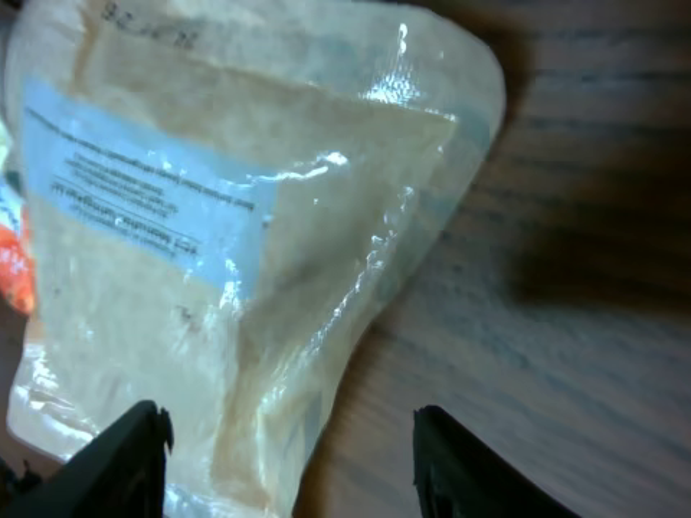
> Which lies at a shorter distance from the camera: the pouch at (220, 246) or the surface at (442, 347)?
the pouch at (220, 246)
> Would you say the surface at (84, 98) or the surface at (386, 359) is farther from the camera?
the surface at (386, 359)
> distance camera the surface at (498, 275)
No need to be exact.
110 mm
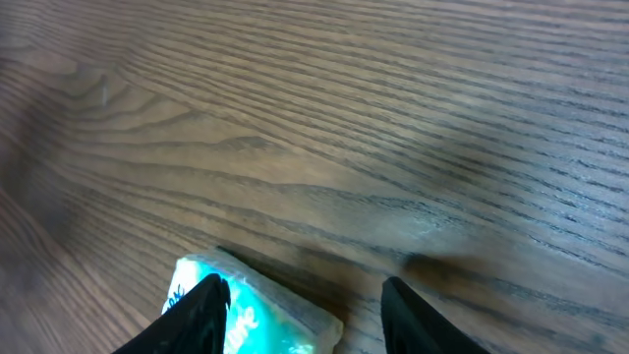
> Which lies at a shorter distance from the camera: the surface at (89, 56) or the pack at (250, 320)?
the pack at (250, 320)
> Would you say the surface at (511, 237) or the surface at (314, 96) is farther from the camera?
the surface at (314, 96)
> distance camera the surface at (488, 246)
No need to be exact.
109 mm
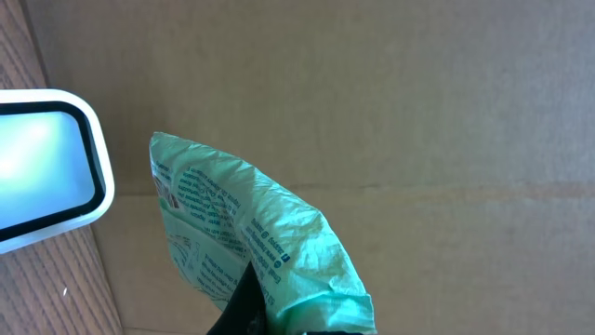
> Which lies at a shorter distance from the camera: the white scanner at (46, 159) or the crumpled light-green packet at (265, 236)?
the crumpled light-green packet
> Would you say the surface at (72, 162) or the surface at (44, 298) is farther from the camera?
the surface at (44, 298)
> distance camera the surface at (386, 172)
No need to be exact.
200 mm
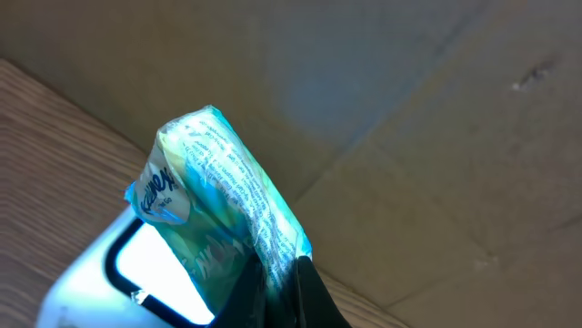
> Which lies at a shorter distance from the camera: the white box-shaped barcode scanner at (86, 287) or the cardboard wall at (410, 108)?
the white box-shaped barcode scanner
> Would you say the surface at (29, 146) or the small plastic-wrapped tissue pack at (218, 197) is farther from the camera?
the surface at (29, 146)
> distance camera the surface at (503, 251)
No need to be exact.
222 mm
